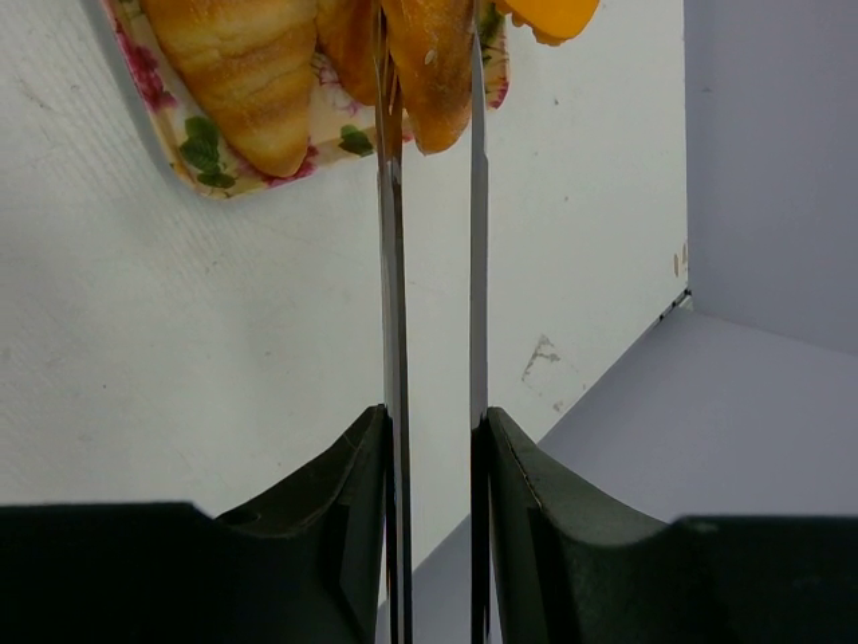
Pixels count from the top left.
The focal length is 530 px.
(1) If one sentence says the tray near (181, 168) is not left of centre and another says the tray near (181, 168) is not right of centre, which sentence is correct, the second or the first?
Solution: The second
(2) If the robot was trying to centre the tray near (181, 168), did its aim overshoot to the right?
Solution: Yes
